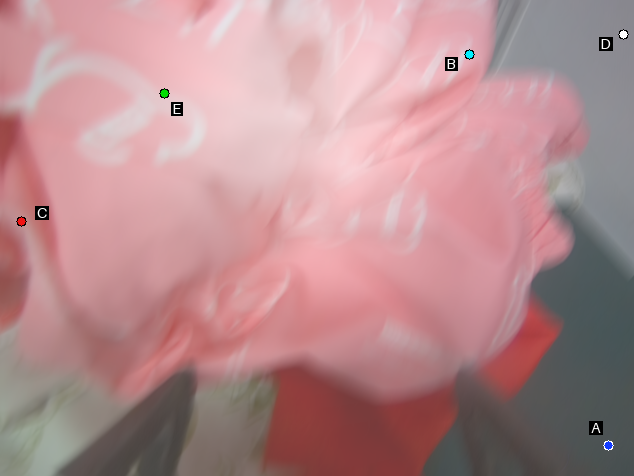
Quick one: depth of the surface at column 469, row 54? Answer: 135 millimeters
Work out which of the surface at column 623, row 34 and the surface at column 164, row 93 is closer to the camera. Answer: the surface at column 164, row 93
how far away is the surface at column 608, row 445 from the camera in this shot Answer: 142 millimeters
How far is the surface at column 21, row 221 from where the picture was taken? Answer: 59 millimeters
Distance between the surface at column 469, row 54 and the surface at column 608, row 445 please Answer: 202 millimeters
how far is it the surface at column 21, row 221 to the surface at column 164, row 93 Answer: 42 millimeters
